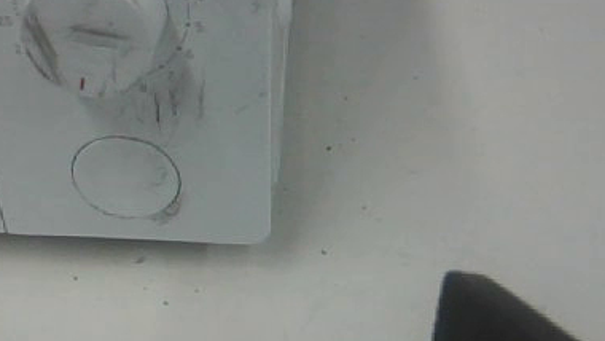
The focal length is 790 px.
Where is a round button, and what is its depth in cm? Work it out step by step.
Location: (123, 177)
Opposite edges: (71, 174), (178, 179)
Span in pixels = √((178 - 71)² + (179 - 174)²) = 107 px
True span ≈ 3.5 cm
Depth = focal length · true span / span in pixels = 790 · 3.5 / 107 = 25.8 cm
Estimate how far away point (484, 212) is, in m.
0.304
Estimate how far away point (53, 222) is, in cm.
27.6
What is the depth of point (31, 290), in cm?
28.4
